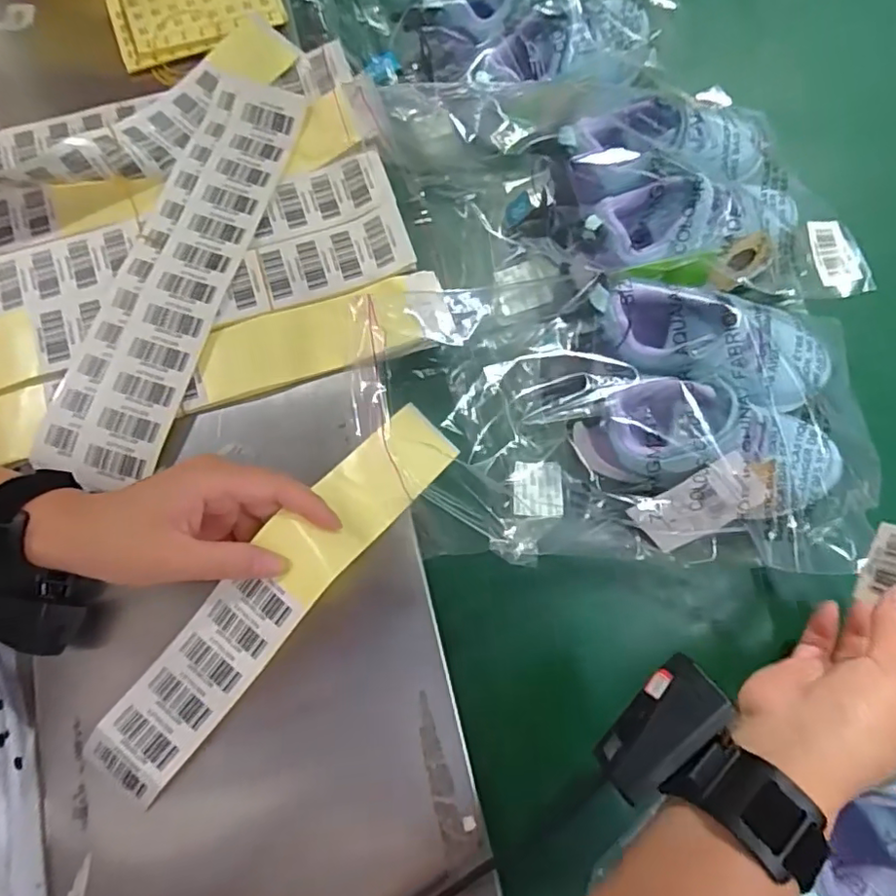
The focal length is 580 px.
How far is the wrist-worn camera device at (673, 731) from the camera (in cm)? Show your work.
Endpoints: (607, 778), (712, 681)
Actual size ≈ 7.1 cm
Size in pixels = √((712 - 607)² + (778 - 681)²) = 143 px
Depth = focal length × actual size / size in pixels = 580 × 7.1 / 143 = 28.8 cm
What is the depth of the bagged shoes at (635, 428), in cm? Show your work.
Endpoints: (390, 394), (861, 412)
Actual size ≈ 31.5 cm
Size in pixels = √((861 - 390)² + (412 - 394)²) = 471 px
Depth = focal length × actual size / size in pixels = 580 × 31.5 / 471 = 38.8 cm
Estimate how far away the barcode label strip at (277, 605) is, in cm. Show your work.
Endpoints: (425, 416), (109, 775)
Actual size ≈ 28.6 cm
Size in pixels = √((425 - 109)² + (775 - 416)²) = 478 px
Depth = focal length × actual size / size in pixels = 580 × 28.6 / 478 = 34.7 cm
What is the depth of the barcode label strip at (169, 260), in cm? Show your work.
Endpoints: (257, 83), (80, 483)
Actual size ≈ 30.9 cm
Size in pixels = √((257 - 80)² + (483 - 83)²) = 437 px
Depth = focal length × actual size / size in pixels = 580 × 30.9 / 437 = 41.0 cm
